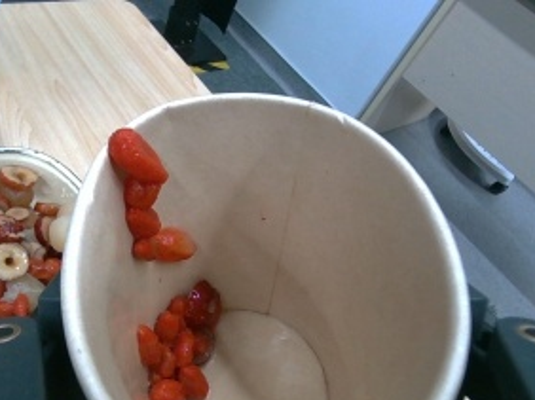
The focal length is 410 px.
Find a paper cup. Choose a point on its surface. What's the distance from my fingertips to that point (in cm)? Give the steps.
Where the fingertips would meet: at (240, 251), depth ≈ 11.2 cm
Paper cup: at (302, 203), depth ≈ 12.1 cm
Ahead = object depth - fingertip depth = 12.1 - 11.2 = 0.9 cm
Right of the fingertips ≈ 1.9 cm
Down from the fingertips ≈ -1.3 cm
Straight-line distance = √(ahead² + right² + down²) = √(0.9² + 1.9² + (-1.3)²) = 2.5 cm
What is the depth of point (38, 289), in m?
0.194
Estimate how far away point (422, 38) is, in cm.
126.8
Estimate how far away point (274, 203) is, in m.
0.127
